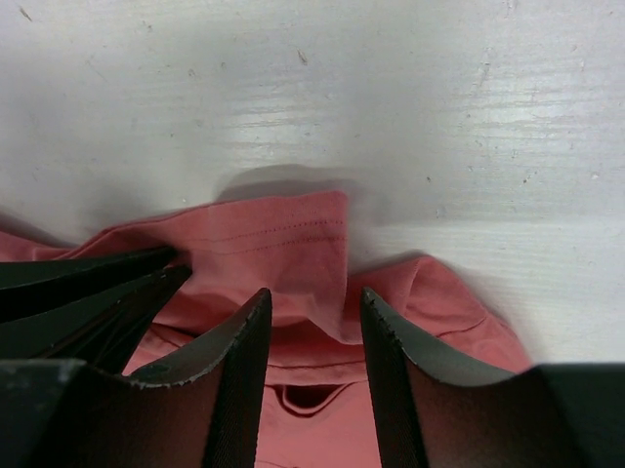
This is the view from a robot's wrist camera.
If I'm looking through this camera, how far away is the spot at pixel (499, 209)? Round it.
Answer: It's 15 centimeters away.
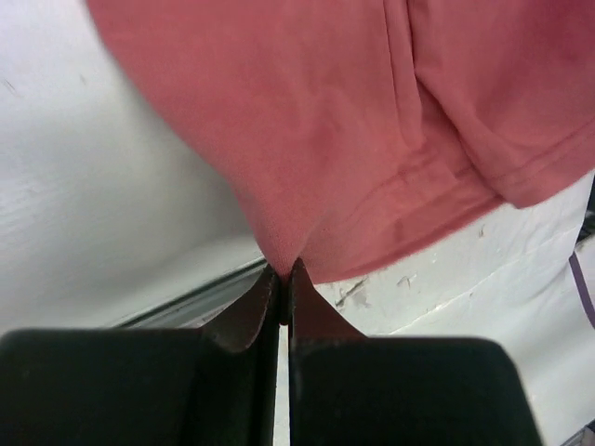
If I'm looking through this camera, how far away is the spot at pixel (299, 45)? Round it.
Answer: It's 16 centimeters away.
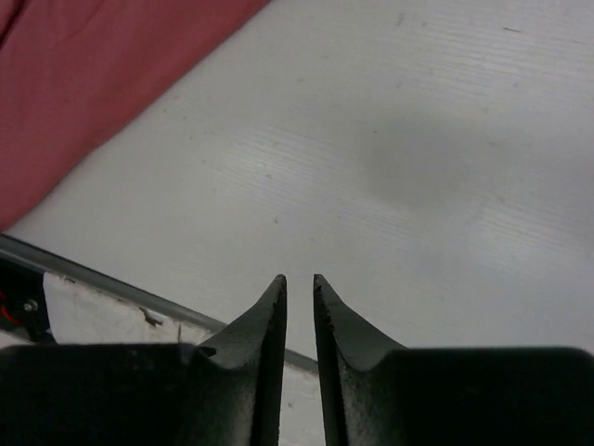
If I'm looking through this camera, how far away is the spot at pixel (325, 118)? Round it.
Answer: It's 24 centimeters away.
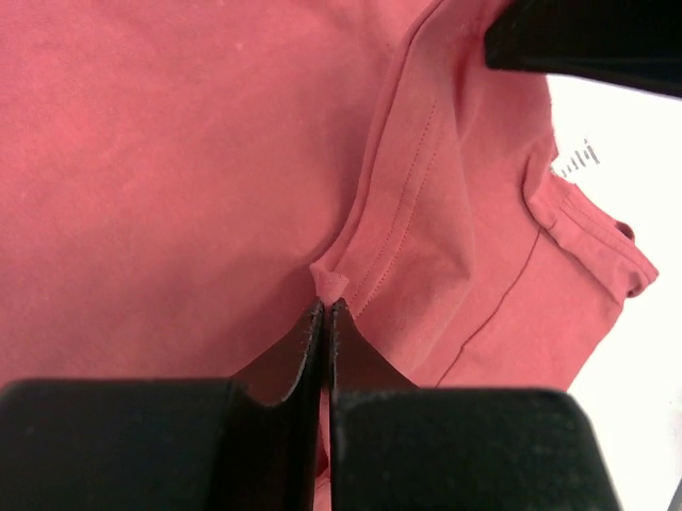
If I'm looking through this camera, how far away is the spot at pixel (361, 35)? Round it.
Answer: It's 20 centimeters away.
